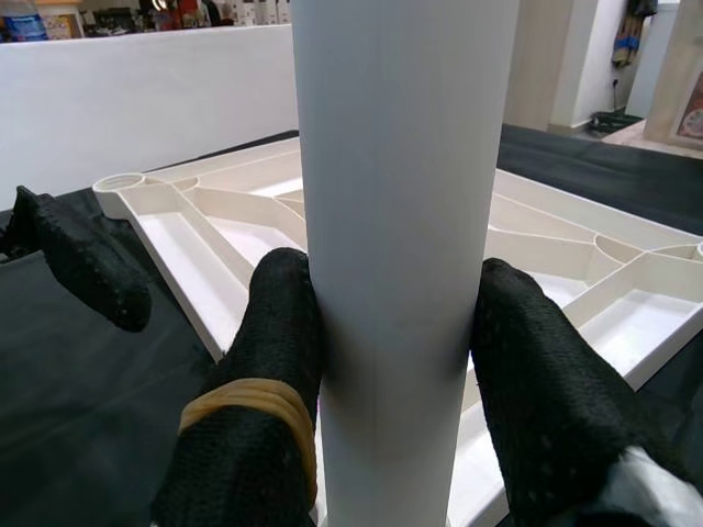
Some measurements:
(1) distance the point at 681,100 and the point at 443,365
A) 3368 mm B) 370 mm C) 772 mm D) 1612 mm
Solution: C
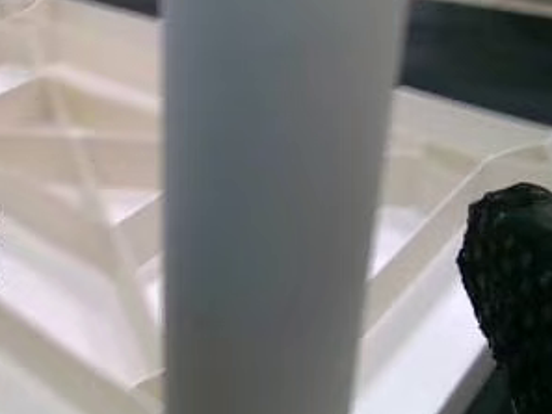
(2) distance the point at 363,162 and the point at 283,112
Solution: 17 mm
